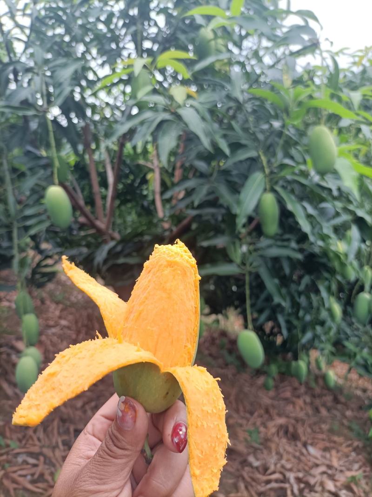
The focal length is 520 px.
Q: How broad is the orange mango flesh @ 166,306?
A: 5.2 cm
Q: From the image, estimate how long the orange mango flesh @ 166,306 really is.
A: 8.6 cm
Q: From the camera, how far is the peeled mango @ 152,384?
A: 36.7 cm
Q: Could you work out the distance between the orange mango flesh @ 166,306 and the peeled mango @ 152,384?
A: 5.5 cm
